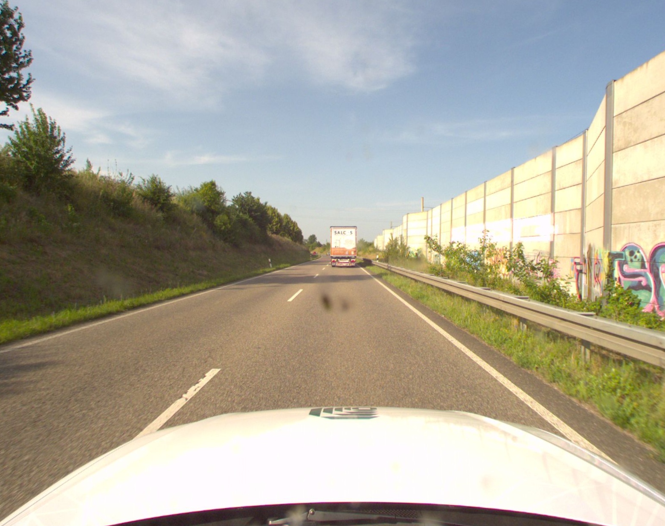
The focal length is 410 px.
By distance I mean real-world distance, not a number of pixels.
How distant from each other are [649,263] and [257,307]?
1012cm

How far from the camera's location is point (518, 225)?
2290 cm

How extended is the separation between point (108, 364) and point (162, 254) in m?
20.3

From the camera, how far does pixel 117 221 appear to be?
24.5 meters

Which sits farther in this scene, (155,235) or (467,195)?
(467,195)

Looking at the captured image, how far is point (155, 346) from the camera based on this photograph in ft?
22.8

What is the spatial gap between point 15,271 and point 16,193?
548 cm

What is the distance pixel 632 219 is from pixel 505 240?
14.6 metres

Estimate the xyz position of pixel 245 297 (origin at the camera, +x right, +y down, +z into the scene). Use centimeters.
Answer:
(-300, 116, 1438)

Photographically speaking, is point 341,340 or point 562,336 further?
point 341,340

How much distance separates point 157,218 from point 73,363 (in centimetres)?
2649

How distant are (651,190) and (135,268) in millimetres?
19799

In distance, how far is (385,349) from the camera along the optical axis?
6501 mm

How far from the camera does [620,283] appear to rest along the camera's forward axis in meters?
11.2

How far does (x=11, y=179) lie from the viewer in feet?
58.6

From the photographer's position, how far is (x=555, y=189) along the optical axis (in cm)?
1878

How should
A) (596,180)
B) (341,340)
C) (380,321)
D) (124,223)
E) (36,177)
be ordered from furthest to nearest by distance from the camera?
(124,223), (36,177), (596,180), (380,321), (341,340)

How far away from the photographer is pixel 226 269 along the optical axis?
31891 millimetres

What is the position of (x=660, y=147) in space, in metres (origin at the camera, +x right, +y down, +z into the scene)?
(7.87, -2.72, 9.75)

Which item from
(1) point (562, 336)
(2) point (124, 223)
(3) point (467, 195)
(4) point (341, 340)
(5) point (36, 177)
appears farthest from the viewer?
(3) point (467, 195)

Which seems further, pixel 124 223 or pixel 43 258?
pixel 124 223

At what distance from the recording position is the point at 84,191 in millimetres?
23880

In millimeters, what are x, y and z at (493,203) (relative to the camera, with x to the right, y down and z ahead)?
(10713, -3946, 27231)
